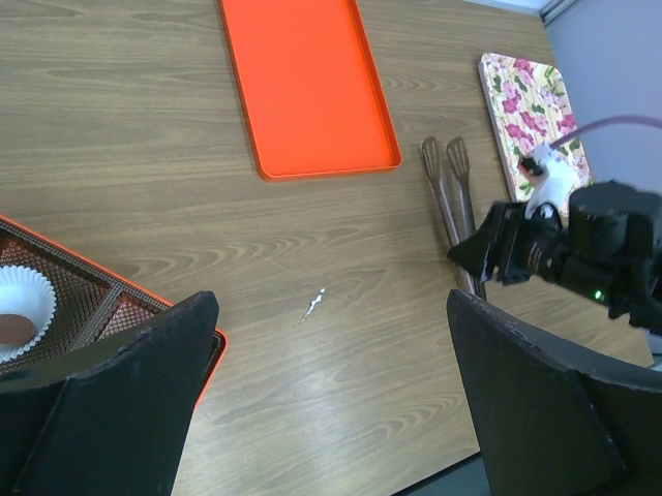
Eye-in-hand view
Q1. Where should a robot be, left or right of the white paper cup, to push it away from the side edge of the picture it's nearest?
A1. left

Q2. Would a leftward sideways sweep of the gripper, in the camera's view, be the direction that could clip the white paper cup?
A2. yes

